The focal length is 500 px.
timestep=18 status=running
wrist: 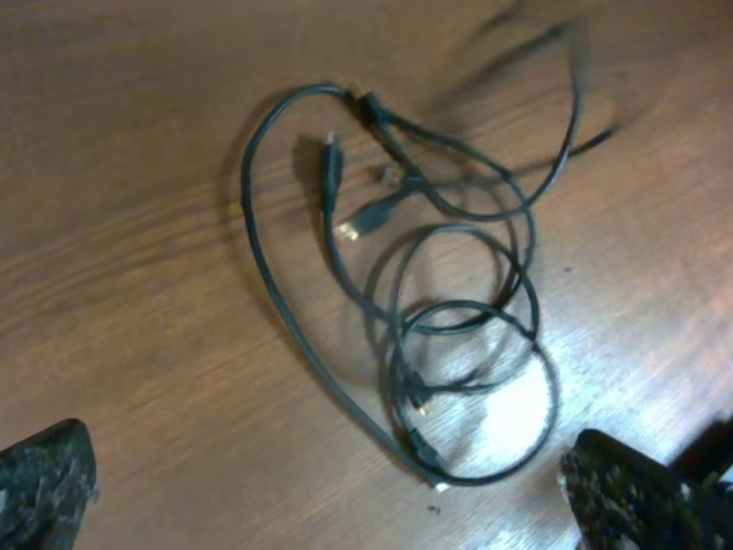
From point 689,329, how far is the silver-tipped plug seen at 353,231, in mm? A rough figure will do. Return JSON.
{"result_mm": 322}

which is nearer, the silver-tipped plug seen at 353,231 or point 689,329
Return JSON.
{"result": "silver-tipped plug seen at 353,231"}

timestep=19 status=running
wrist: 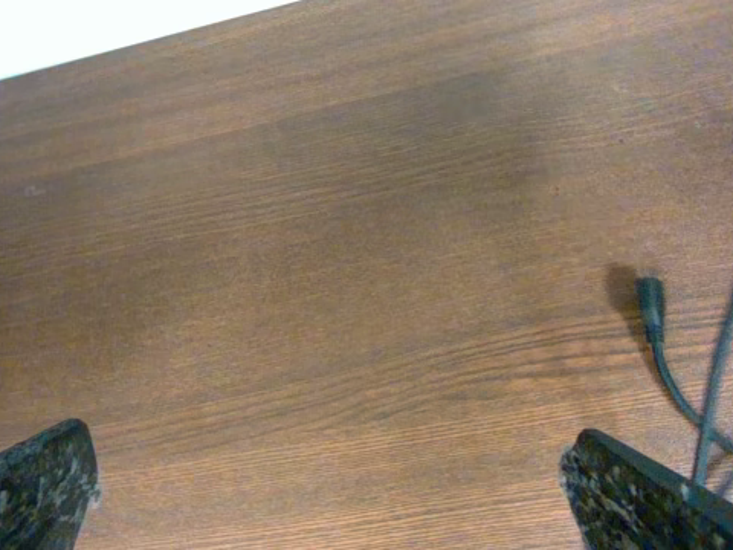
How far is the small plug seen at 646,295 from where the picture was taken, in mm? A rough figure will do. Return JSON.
{"result_mm": 340}

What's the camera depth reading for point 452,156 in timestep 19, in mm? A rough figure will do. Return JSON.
{"result_mm": 410}

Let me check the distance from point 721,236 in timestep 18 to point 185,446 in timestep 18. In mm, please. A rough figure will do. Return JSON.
{"result_mm": 510}

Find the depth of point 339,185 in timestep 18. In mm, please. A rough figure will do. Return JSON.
{"result_mm": 337}

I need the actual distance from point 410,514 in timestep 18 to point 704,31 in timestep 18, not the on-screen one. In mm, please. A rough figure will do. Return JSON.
{"result_mm": 577}

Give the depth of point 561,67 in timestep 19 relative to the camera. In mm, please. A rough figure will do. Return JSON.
{"result_mm": 431}

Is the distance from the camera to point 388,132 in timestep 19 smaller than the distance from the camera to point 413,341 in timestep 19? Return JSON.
{"result": false}

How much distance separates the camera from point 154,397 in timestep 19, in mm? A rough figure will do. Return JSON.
{"result_mm": 360}

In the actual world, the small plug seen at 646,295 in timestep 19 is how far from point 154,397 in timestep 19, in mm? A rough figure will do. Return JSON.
{"result_mm": 354}

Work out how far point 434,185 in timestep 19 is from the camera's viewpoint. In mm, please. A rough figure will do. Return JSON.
{"result_mm": 401}

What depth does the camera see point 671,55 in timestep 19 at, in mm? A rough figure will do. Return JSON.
{"result_mm": 421}

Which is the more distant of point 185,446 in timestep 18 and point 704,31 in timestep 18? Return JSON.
{"result": "point 704,31 in timestep 18"}

